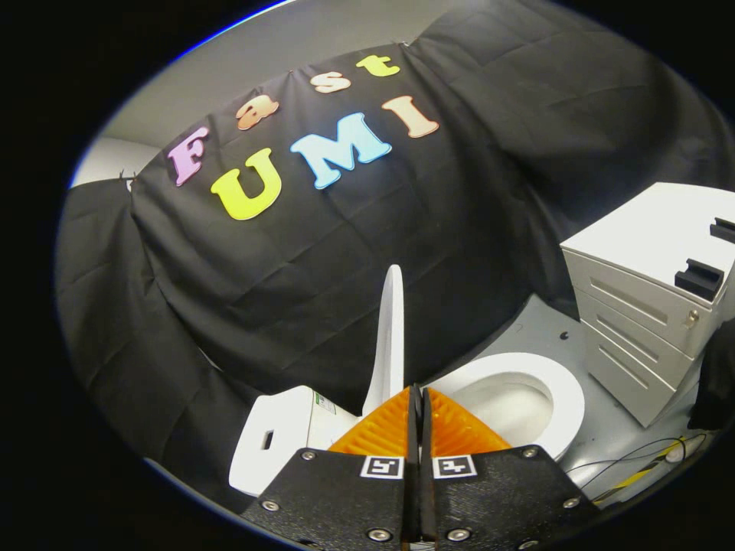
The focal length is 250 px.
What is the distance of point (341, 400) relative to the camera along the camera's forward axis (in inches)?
41.54

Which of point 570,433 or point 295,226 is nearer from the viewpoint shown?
point 570,433

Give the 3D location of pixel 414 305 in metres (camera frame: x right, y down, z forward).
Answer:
(0.197, 0.147, 1.042)

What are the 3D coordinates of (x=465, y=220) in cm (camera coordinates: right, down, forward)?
(42.9, -29.2, 103.6)

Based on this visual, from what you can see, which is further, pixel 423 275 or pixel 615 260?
pixel 423 275

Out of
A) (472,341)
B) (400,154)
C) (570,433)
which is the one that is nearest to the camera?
(570,433)

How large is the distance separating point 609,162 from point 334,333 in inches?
52.07

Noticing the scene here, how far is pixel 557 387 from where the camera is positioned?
0.27 meters

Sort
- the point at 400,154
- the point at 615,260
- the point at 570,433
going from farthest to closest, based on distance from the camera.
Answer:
the point at 400,154, the point at 615,260, the point at 570,433

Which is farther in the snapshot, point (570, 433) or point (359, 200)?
point (359, 200)

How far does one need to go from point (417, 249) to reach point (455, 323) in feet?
1.41

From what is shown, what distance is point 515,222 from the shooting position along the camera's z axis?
41.03 inches

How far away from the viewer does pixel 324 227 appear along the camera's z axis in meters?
0.99

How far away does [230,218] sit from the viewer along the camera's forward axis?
3.163 feet

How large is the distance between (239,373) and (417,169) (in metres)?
1.32

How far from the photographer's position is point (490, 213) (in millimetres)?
1050

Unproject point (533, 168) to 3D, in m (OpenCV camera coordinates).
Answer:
(0.663, -0.541, 0.800)

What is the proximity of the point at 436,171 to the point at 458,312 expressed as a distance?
0.75 m

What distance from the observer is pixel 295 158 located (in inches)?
37.60

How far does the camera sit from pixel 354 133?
3.115 ft

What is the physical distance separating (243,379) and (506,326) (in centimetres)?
133.5

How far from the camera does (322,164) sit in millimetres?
962

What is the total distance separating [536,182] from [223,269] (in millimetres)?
1421
